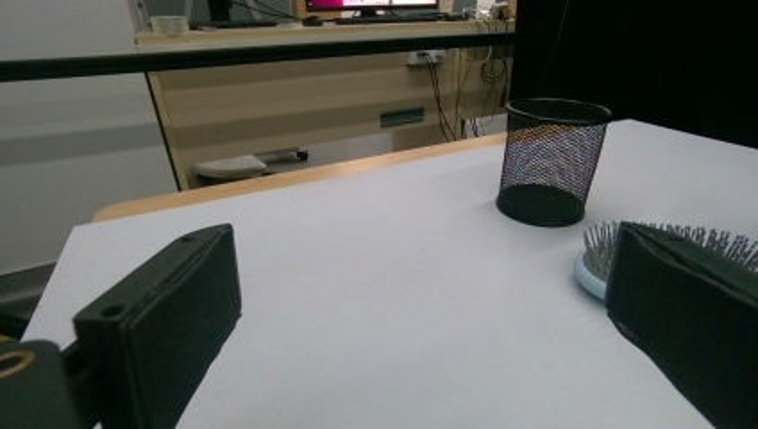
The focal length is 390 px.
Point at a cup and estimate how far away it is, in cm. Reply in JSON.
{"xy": [556, 127], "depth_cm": 30.9}
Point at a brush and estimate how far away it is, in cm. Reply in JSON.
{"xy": [592, 265], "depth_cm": 28.1}
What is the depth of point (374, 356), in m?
0.225
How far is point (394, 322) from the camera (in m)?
0.249
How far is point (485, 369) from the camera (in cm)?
21.5
